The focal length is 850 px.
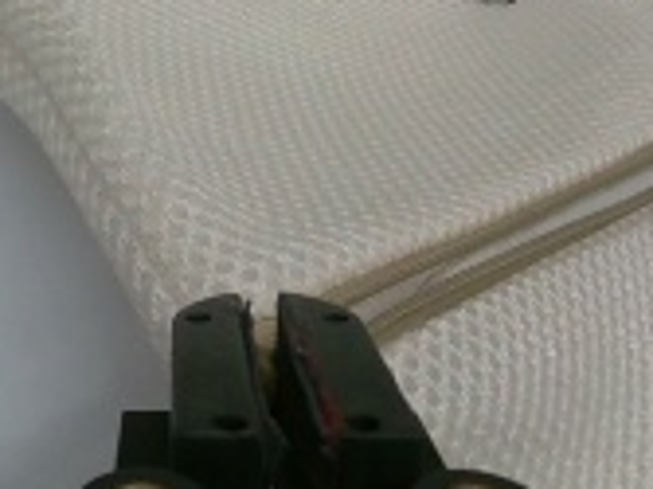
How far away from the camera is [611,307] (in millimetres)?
202

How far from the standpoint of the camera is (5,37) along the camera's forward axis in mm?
181

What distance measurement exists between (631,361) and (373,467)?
13.2cm

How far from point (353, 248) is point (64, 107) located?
2.59 inches

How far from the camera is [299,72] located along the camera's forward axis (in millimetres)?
230

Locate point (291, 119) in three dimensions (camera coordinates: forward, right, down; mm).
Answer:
(215, -10, -31)

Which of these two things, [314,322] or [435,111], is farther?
[435,111]

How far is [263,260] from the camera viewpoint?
0.16 metres

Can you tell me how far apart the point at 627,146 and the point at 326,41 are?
0.08 m

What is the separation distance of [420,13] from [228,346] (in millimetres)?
190

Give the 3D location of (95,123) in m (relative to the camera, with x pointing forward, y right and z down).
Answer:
(0.168, -0.047, -0.025)

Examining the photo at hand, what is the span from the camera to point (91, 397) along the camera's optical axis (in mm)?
165

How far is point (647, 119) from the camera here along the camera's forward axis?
248mm

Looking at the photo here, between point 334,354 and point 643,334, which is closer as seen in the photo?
point 334,354

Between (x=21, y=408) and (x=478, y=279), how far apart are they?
0.10 m

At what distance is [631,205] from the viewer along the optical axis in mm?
227

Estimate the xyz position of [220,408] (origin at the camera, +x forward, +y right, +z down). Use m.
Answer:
(0.082, -0.010, 0.016)

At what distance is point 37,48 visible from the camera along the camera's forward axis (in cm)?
17.6

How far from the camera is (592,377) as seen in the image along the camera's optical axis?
0.617 ft

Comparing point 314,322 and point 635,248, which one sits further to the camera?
point 635,248

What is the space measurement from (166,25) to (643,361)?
0.454 feet
